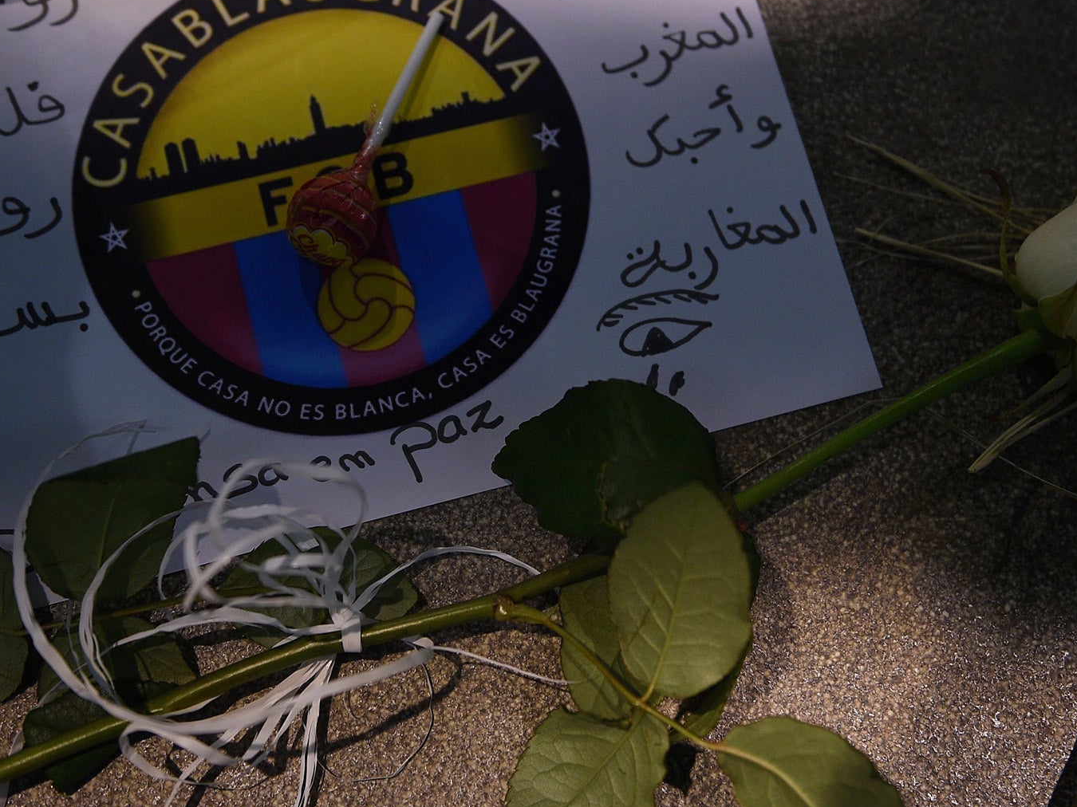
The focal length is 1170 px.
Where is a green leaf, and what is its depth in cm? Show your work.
Location: (604, 457)
Opposite edges: (498, 477), (708, 432)
Apparent span = sqrt((708 - 498)^2 + (477 - 432)^2) = 215 px
Actual span: about 5.7 cm
Distance from the camera = focal length * actual span / apparent span = 1170 * 5.7 / 215 = 31.0 cm
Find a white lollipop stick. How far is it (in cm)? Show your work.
Location: (401, 86)
Opposite edges: (362, 161), (439, 11)
Apparent span = sqrt((439 - 362)^2 + (161 - 11)^2) = 169 px
Actual span: about 5.5 cm
Distance from the camera = focal length * actual span / apparent span = 1170 * 5.5 / 169 = 38.1 cm
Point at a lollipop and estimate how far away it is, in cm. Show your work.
Location: (348, 190)
Opposite edges: (312, 259), (439, 14)
Apparent span = sqrt((439 - 312)^2 + (259 - 14)^2) = 276 px
Actual span: about 8.3 cm
Distance from the camera = focal length * actual span / apparent span = 1170 * 8.3 / 276 = 35.2 cm
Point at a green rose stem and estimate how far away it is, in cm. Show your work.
Location: (897, 411)
Opposite edges: (733, 505), (1043, 332)
Apparent span = sqrt((1043 - 733)^2 + (505 - 332)^2) = 355 px
Actual span: about 9.6 cm
Distance from the camera = focal length * actual span / apparent span = 1170 * 9.6 / 355 = 31.6 cm
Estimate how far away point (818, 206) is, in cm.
39.2
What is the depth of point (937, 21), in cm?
40.9
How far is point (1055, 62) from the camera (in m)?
0.41
